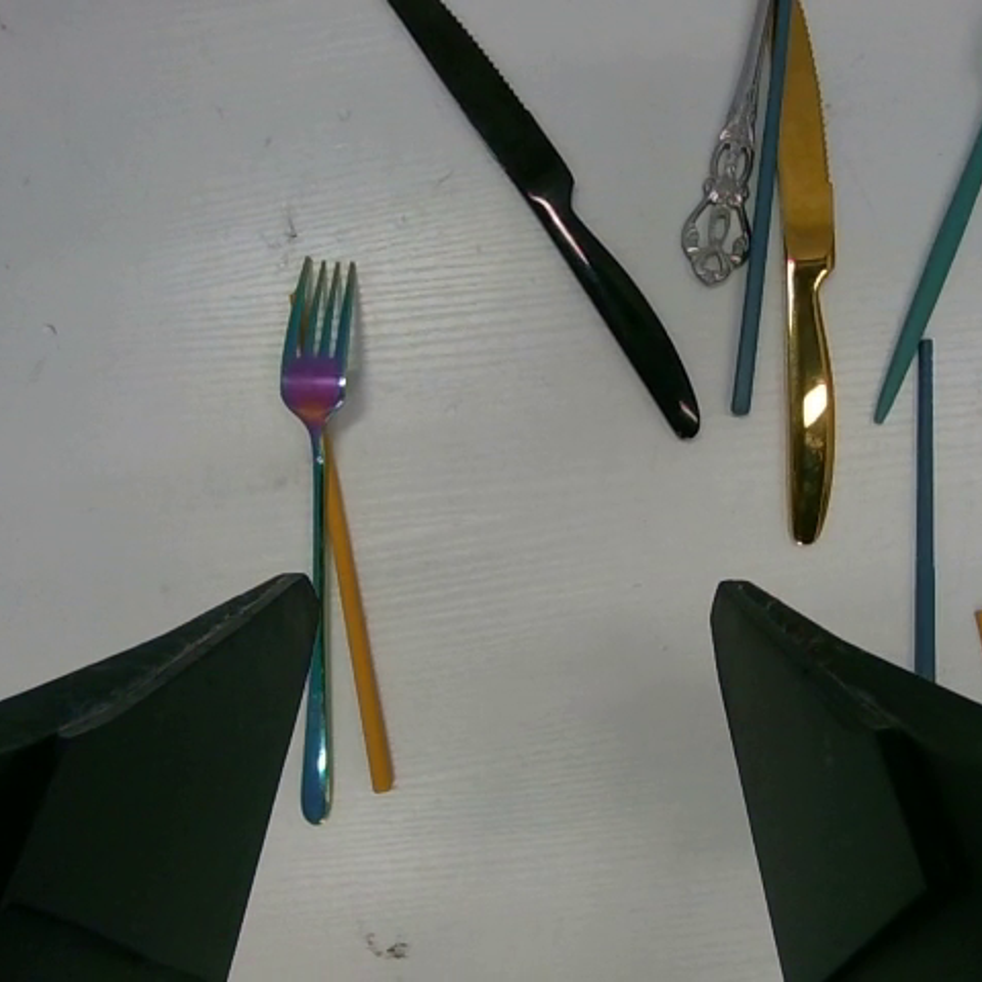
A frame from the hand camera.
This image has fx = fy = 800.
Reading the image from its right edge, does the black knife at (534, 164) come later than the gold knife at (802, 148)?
yes
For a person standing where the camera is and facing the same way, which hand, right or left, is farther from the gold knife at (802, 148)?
left
